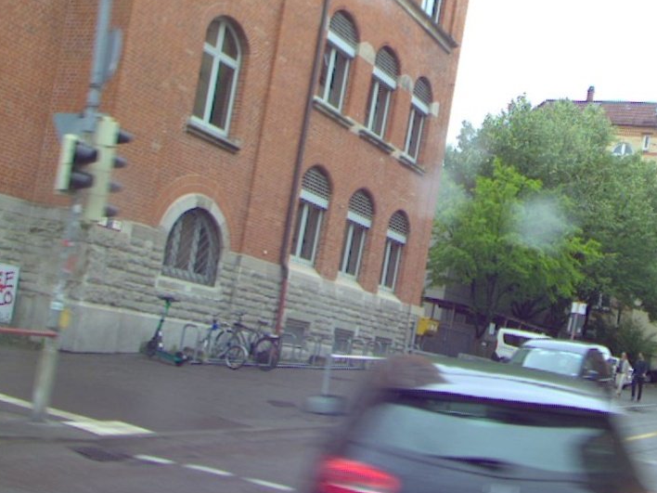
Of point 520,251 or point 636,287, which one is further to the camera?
point 636,287

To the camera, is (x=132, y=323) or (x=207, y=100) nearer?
(x=132, y=323)

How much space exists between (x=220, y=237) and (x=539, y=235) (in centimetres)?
2026

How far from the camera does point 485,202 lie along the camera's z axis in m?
39.2

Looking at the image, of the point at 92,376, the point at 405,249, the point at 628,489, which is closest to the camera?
the point at 628,489

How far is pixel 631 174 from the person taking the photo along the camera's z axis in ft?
163

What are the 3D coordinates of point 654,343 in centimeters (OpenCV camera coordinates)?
(2351, 666, 6461)

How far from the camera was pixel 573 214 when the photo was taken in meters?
44.7

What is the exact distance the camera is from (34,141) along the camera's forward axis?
18.9 meters

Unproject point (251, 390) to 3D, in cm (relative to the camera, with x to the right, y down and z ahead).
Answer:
(-137, 247, 1630)

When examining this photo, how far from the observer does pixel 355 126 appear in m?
26.1

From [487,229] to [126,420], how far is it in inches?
1159

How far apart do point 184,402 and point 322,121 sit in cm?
1241

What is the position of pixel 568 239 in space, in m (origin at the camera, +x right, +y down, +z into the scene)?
(10.81, -0.30, 40.89)

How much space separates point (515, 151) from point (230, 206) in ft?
87.6

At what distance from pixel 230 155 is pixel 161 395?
8870mm

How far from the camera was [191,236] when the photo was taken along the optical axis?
21166mm

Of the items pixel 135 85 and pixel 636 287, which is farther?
pixel 636 287

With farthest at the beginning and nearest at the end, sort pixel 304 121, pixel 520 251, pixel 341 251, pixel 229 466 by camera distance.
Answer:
pixel 520 251, pixel 341 251, pixel 304 121, pixel 229 466

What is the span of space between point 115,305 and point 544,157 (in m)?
31.2

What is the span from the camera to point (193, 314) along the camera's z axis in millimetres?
20841

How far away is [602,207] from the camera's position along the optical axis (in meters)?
45.4

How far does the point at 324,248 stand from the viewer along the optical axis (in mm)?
25413
